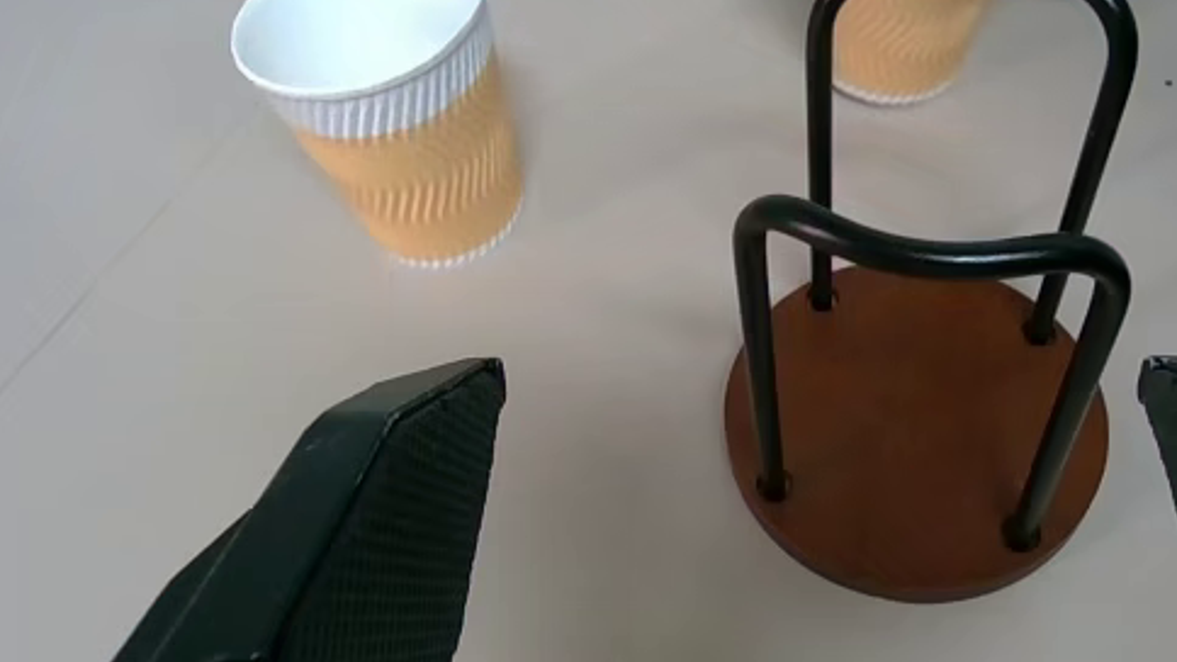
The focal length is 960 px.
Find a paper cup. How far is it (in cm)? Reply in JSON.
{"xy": [365, 40], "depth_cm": 30.1}
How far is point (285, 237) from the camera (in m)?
0.338
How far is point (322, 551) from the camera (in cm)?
6.4
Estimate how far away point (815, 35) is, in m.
0.211
